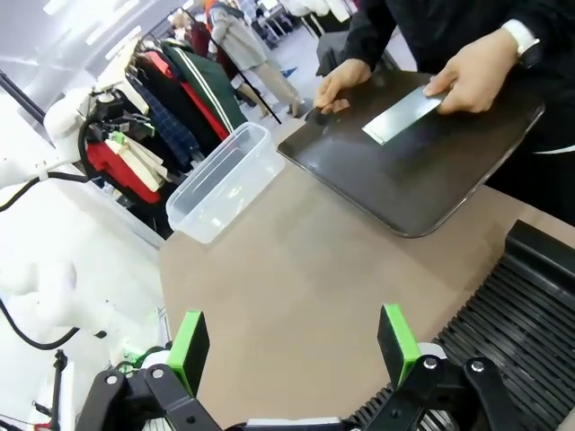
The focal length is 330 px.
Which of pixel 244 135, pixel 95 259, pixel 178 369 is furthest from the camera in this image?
pixel 95 259

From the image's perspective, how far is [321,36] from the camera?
2.035 meters

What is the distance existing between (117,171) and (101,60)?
3.460m

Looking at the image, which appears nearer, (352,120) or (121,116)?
(352,120)

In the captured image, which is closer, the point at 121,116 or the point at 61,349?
the point at 121,116

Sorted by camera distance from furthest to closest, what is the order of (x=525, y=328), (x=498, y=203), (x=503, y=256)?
(x=498, y=203), (x=503, y=256), (x=525, y=328)

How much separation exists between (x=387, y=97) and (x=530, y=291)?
415mm

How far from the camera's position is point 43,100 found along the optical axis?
128.00 inches

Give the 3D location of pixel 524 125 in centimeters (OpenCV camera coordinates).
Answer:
(28.5, -11.9, 30.7)

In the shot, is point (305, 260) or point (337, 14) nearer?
point (305, 260)

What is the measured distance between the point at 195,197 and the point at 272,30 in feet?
23.501

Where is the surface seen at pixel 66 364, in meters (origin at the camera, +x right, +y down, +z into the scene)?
(-0.939, 0.593, 1.054)

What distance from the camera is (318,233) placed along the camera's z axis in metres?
0.580

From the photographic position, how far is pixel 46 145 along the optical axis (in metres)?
1.702

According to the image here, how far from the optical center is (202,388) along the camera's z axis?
1.670 ft

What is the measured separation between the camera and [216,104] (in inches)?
66.80

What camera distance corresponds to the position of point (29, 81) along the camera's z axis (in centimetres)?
281.2

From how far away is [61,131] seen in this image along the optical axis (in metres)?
0.688

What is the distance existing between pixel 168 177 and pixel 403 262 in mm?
1789

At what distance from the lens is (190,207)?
907mm

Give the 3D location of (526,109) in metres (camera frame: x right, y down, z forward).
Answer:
(0.302, -0.145, 0.315)

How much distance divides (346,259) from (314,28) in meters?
2.138

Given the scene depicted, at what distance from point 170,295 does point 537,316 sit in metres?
0.759
